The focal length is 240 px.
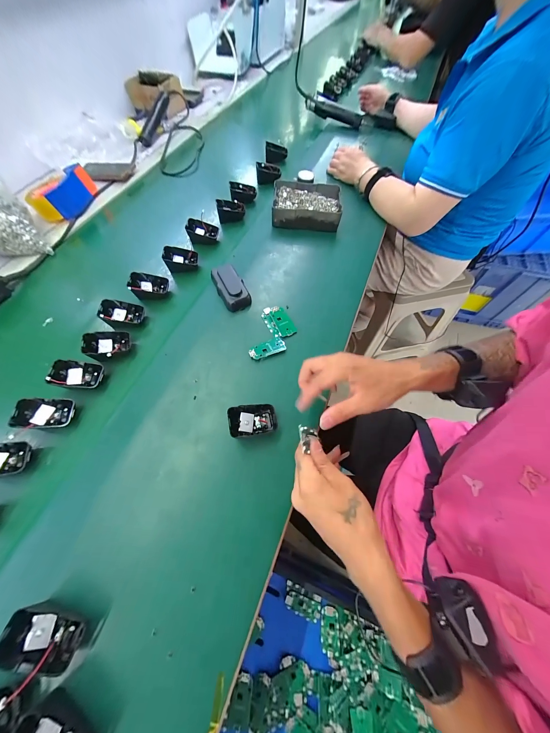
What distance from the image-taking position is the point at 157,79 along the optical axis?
2.900ft

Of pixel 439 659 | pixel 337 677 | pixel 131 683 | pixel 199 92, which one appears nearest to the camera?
pixel 439 659

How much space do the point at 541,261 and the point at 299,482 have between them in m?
1.490

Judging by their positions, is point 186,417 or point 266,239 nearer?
point 186,417

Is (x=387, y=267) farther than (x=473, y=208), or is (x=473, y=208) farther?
(x=387, y=267)

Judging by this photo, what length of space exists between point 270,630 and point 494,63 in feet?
3.614

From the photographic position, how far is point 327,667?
1.314 feet

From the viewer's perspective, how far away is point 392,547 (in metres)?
0.416

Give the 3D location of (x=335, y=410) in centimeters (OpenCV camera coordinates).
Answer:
(7.2, 5.3, 28.5)

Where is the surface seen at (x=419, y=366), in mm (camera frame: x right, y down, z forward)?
(182, 1, 300)

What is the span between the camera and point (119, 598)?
277 mm

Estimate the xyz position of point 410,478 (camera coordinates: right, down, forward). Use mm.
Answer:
(234, 193, 412)

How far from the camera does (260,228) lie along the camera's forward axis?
22.91 inches

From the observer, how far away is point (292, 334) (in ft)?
1.432

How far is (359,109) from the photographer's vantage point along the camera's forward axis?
87.5 centimetres

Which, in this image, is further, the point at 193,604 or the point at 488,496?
the point at 193,604

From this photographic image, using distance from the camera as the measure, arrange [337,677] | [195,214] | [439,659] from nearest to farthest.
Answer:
[439,659]
[337,677]
[195,214]

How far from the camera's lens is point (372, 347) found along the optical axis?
3.311 feet

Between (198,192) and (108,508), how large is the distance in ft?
2.979

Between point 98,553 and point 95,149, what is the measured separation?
105.3 centimetres

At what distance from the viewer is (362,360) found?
0.288m

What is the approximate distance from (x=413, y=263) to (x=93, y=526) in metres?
0.914

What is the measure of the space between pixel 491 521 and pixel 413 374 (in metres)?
0.160
